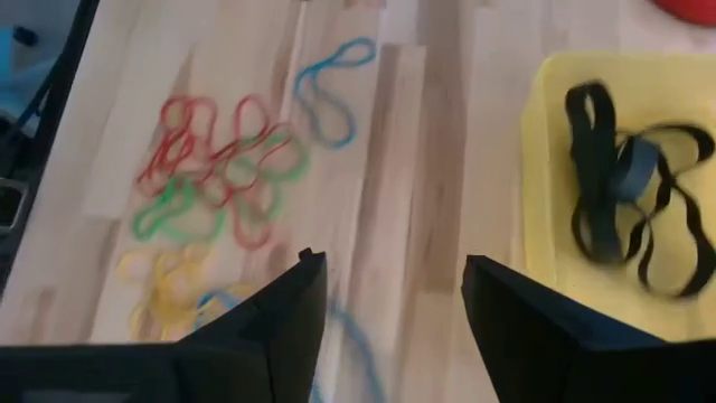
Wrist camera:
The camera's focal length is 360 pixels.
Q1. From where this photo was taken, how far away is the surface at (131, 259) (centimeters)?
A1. 32.3 centimeters

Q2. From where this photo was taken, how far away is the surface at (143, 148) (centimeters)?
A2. 34.5 centimeters

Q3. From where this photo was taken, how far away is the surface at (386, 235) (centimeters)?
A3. 31.2 centimeters

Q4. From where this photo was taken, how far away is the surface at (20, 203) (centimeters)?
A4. 33.2 centimeters

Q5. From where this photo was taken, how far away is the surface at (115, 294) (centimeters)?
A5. 31.7 centimeters

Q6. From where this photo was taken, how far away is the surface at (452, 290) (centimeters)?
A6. 29.8 centimeters

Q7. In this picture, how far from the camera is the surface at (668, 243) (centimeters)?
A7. 29.1 centimeters

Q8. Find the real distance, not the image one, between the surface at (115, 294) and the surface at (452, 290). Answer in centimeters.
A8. 29.3 centimeters

